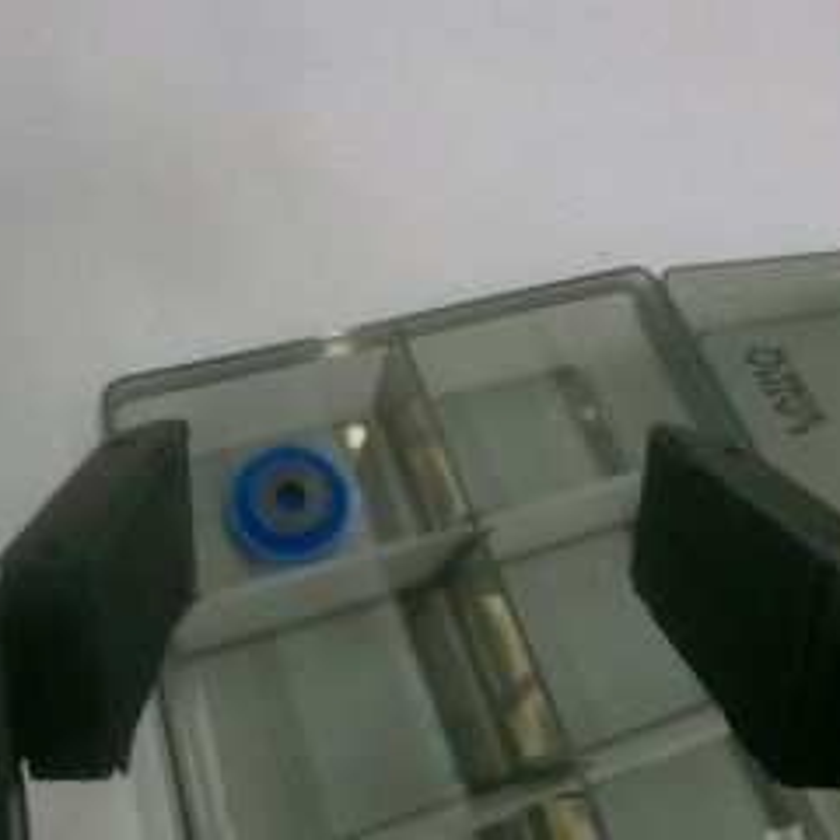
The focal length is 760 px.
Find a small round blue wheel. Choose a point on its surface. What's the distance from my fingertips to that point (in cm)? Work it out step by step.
Where the fingertips would meet: at (405, 464), depth ≈ 11.2 cm
Small round blue wheel: at (292, 484), depth ≈ 18.6 cm
Forward = object depth - fingertip depth = 18.6 - 11.2 = 7.4 cm
Right of the fingertips ≈ -2.2 cm
Down from the fingertips ≈ 0.9 cm
Straight-line distance = √(forward² + right² + down²) = √(7.4² + (-2.2)² + 0.9²) = 7.8 cm
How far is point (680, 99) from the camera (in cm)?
27.7
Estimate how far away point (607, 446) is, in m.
0.207
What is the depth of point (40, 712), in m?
0.069
